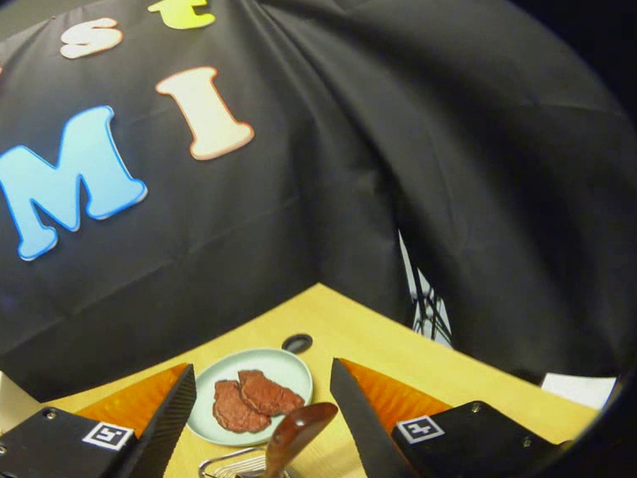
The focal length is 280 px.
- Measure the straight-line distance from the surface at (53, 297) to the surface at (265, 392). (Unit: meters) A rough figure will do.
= 0.53
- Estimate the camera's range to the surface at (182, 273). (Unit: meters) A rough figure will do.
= 0.55
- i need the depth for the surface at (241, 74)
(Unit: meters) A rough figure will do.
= 0.62
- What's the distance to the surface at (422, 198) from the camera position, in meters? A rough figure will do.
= 0.63
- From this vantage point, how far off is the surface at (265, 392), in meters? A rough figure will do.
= 0.31
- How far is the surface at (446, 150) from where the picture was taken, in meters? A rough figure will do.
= 0.55
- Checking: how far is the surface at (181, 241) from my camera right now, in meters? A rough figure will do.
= 0.55
